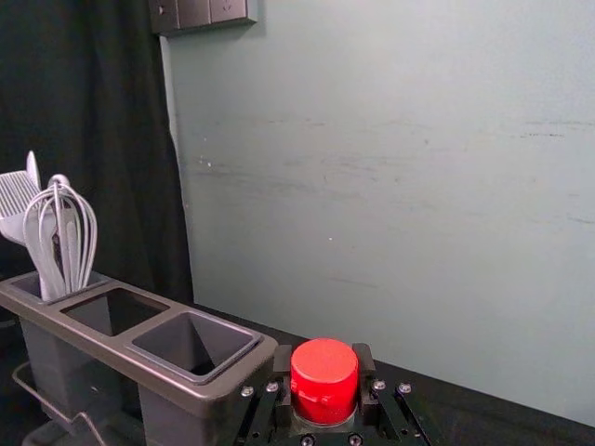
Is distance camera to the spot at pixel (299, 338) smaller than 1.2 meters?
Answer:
Yep.
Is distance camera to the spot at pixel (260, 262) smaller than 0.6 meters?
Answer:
Nope.
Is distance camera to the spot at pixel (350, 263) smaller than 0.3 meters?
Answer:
Nope.
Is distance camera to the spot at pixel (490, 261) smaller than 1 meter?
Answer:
Yep.
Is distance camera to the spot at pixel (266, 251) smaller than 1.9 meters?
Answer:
Yep.
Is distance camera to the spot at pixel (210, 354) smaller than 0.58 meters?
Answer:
Yep.
